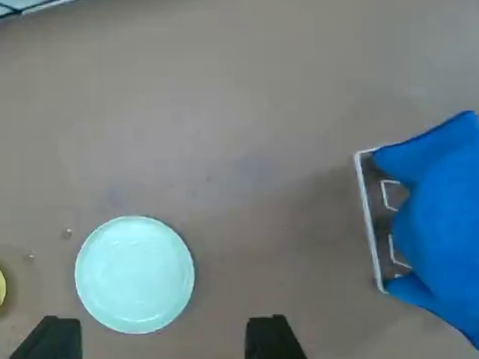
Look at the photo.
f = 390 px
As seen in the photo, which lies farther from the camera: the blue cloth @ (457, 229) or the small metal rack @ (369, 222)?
the small metal rack
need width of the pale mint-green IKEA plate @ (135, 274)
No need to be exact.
19 cm
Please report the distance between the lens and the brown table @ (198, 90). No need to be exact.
59 cm
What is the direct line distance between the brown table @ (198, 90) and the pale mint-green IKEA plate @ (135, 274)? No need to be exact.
30 cm
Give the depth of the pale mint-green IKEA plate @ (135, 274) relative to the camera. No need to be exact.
61 cm
